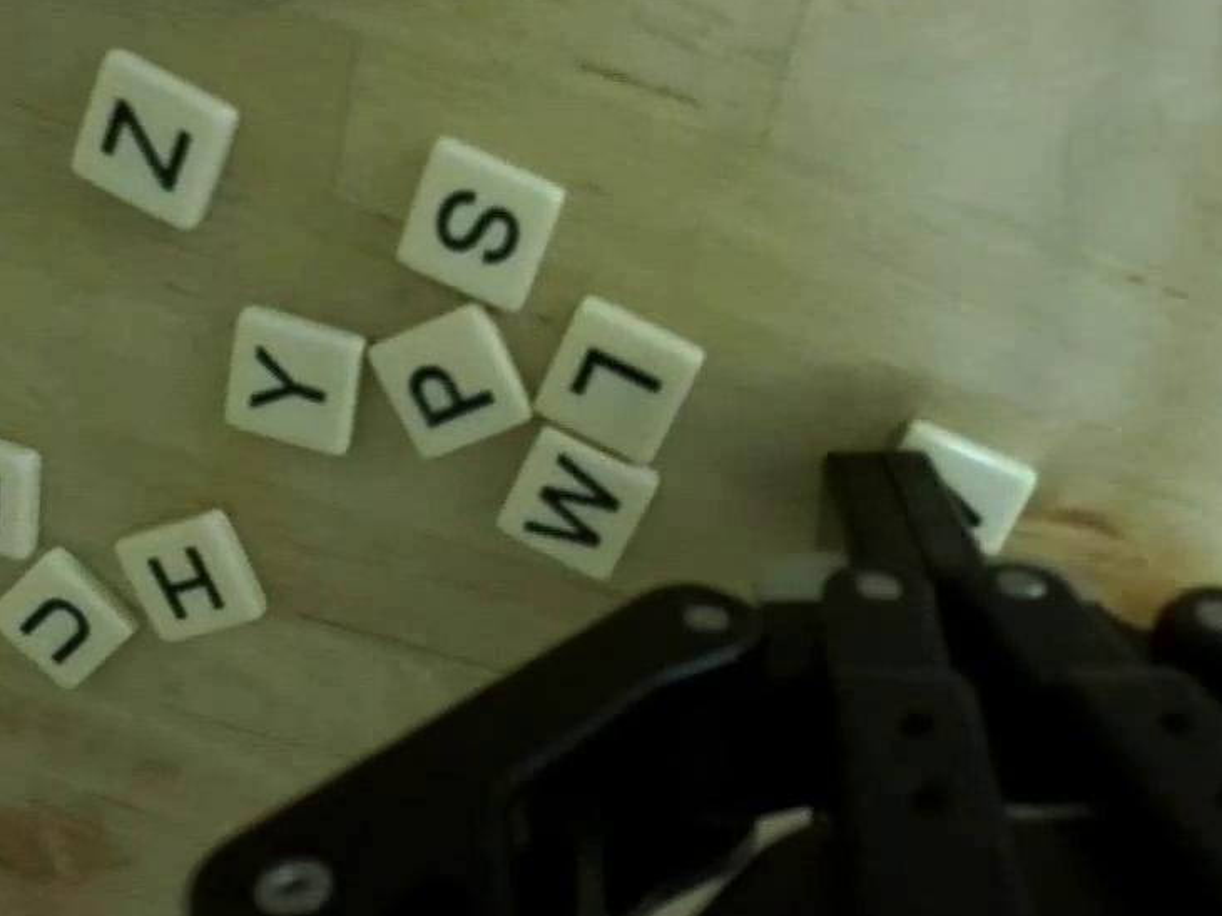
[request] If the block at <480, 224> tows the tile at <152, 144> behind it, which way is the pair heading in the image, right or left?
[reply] right
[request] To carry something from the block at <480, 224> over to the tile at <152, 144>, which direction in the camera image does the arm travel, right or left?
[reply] left
